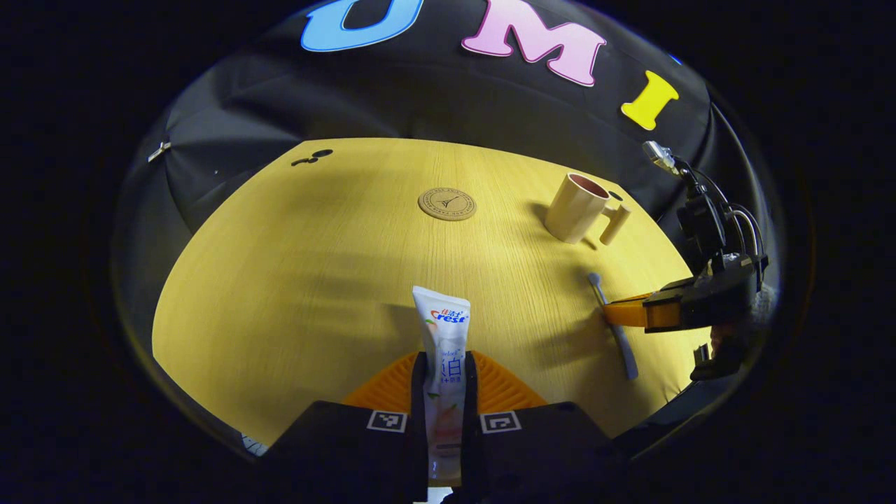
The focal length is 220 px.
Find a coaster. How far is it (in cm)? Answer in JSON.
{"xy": [446, 203], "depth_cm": 34.5}
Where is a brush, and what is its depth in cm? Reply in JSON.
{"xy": [616, 330], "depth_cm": 21.6}
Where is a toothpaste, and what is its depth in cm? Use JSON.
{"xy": [444, 365], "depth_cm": 11.6}
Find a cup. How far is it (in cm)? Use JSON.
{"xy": [577, 207], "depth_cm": 28.8}
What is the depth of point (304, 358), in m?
0.150
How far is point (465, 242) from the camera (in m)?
0.290
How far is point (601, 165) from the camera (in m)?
0.587
